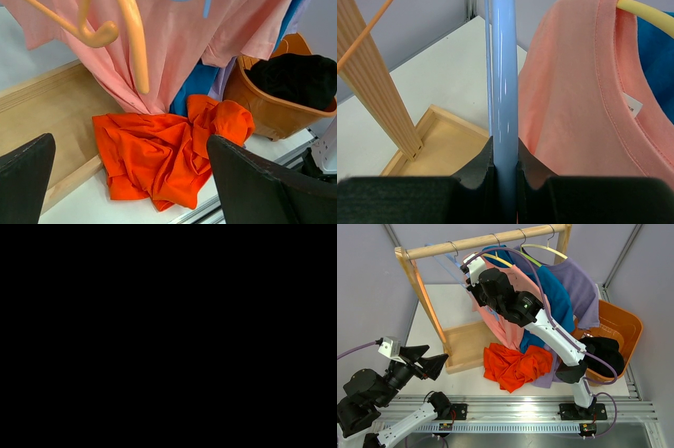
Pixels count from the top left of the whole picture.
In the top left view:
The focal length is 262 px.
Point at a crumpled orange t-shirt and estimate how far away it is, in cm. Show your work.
Position in the image: (168, 153)
Opposite edges: (170, 113), (191, 208)
Size in the image = sqrt((191 - 170)^2 + (208 - 113)^2) = 97 px
Physical size ≈ 18.5 cm
Depth = focal length * physical size / size in the image = 262 * 18.5 / 97 = 50.0 cm
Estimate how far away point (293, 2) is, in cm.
44.0
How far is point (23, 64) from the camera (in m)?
0.630
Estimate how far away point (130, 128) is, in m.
0.500
